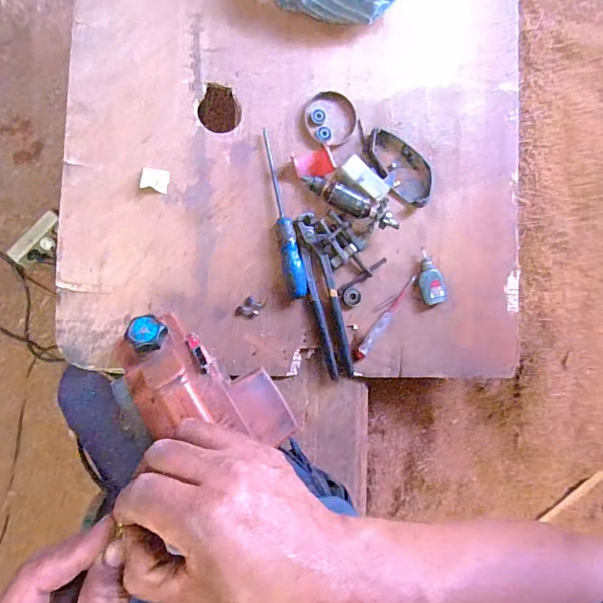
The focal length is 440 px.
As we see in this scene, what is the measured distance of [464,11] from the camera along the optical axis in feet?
2.177

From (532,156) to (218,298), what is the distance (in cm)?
53.3

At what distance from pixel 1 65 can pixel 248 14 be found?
1033 mm

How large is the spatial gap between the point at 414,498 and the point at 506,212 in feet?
1.556

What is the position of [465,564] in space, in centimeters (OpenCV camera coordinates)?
(10.3, 16.5, 27.7)

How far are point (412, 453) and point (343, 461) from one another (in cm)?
17.7

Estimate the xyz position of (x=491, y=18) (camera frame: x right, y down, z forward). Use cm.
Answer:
(29.2, -43.5, 67.8)

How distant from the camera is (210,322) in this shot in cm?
57.7

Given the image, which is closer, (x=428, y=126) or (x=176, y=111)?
(x=176, y=111)

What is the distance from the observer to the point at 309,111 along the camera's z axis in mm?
607

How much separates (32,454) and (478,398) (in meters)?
1.146

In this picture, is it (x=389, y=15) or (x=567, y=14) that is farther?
(x=567, y=14)

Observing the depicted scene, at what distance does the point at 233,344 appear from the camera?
578 millimetres

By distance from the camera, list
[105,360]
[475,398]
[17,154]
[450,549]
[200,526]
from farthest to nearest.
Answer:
1. [17,154]
2. [475,398]
3. [105,360]
4. [450,549]
5. [200,526]

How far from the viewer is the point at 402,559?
10.17 inches

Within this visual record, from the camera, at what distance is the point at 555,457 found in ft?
2.476

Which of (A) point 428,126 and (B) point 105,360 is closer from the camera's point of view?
(B) point 105,360

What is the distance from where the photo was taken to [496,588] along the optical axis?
276mm

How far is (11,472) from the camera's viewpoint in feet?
3.838

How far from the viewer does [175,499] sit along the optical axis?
22.0 centimetres

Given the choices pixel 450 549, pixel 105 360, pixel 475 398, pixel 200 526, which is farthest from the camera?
pixel 475 398

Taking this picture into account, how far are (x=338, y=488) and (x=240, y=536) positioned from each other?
0.322 meters

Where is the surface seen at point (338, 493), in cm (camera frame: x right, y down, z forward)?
(4.2, 21.8, 50.1)
